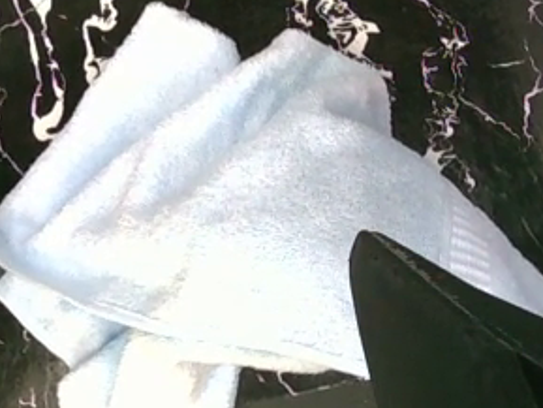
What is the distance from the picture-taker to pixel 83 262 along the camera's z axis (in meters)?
0.367

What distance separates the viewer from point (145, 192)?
0.351m

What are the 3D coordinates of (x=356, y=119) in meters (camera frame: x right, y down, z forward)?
(0.039, -0.040, 0.356)

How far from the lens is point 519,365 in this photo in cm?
8.8

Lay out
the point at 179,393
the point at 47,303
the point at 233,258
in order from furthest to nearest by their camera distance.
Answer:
the point at 47,303 → the point at 179,393 → the point at 233,258

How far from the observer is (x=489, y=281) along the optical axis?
1.056 feet

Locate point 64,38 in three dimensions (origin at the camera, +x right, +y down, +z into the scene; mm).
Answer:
(-121, -97, 416)

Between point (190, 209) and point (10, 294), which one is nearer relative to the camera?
point (190, 209)

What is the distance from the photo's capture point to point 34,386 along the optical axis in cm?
41.5

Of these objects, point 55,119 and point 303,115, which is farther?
point 55,119

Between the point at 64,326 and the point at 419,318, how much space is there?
0.320m

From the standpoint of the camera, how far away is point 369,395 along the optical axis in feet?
1.312

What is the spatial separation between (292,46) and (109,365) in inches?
7.43

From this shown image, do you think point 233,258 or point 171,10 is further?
point 171,10

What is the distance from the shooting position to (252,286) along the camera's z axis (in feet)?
1.050

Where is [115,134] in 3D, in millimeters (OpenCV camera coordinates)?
(-85, -38, 391)

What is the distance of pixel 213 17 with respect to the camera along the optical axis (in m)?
0.409

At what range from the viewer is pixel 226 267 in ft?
1.057

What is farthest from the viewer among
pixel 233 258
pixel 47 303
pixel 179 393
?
pixel 47 303

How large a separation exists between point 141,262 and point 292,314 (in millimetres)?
76

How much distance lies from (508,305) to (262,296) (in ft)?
0.702

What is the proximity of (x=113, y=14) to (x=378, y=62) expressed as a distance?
0.152m

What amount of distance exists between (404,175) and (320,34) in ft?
0.356
